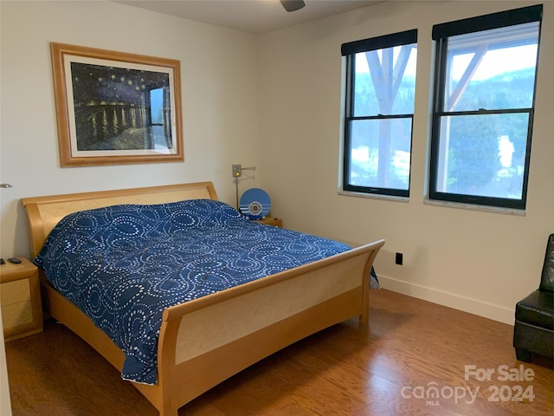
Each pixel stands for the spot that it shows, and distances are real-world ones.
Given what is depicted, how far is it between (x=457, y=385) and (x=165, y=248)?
2049 mm

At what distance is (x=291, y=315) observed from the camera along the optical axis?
2564 millimetres

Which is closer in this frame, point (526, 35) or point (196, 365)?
point (196, 365)

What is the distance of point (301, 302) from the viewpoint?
8.59 feet

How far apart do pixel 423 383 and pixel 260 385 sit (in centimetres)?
94

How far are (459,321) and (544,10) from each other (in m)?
2.25

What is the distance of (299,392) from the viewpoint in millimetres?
2318

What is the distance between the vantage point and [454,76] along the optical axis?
10.9 feet

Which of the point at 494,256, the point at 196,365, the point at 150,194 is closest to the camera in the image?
the point at 196,365

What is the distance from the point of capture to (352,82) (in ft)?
13.0

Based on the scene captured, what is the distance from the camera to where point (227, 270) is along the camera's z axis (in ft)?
8.12

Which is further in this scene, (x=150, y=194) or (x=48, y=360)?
(x=150, y=194)

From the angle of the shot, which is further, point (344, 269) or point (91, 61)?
point (91, 61)

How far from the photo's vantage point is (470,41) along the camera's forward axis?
320 cm

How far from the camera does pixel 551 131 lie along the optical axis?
9.21 ft

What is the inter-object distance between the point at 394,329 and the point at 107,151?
2.77 meters

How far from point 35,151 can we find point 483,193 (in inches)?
138

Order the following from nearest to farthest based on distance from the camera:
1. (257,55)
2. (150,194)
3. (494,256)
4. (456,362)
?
(456,362) → (494,256) → (150,194) → (257,55)

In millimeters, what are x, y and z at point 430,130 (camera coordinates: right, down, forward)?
(1274, -642, 3451)

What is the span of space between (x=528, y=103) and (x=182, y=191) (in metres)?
3.00

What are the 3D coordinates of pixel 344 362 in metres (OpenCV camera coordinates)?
(0.42, 0.97, 2.61)

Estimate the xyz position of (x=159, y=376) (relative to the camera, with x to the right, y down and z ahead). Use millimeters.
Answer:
(-543, 780, 1928)

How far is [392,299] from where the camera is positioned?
363 cm
